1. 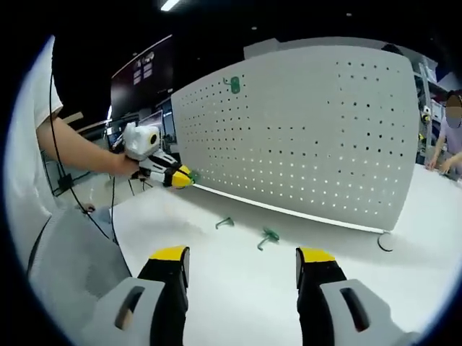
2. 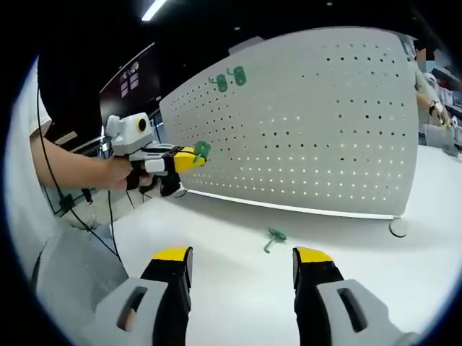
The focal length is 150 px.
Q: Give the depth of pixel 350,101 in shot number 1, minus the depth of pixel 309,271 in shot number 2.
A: 12.7 centimetres.
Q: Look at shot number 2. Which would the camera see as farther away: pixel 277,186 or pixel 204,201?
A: Pixel 204,201.
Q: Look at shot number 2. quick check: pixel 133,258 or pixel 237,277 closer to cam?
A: Pixel 237,277.
